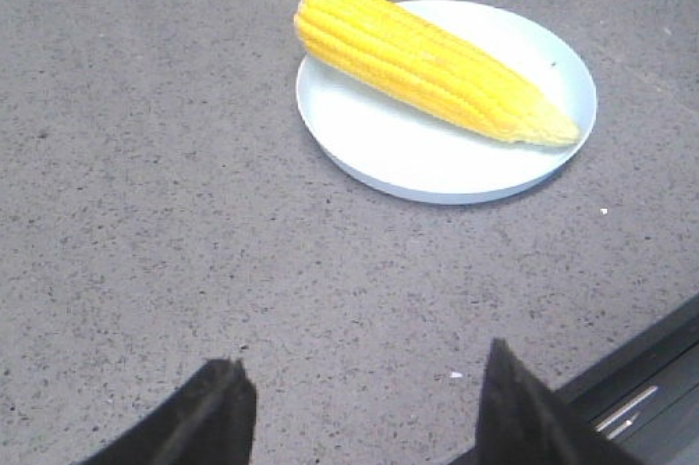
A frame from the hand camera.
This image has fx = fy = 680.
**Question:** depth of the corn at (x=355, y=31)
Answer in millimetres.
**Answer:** 399 millimetres

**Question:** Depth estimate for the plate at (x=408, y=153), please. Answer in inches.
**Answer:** 16.0 inches

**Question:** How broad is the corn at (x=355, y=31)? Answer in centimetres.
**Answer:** 4.5 centimetres

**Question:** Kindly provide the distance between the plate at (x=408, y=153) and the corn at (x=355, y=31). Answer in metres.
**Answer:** 0.077 metres

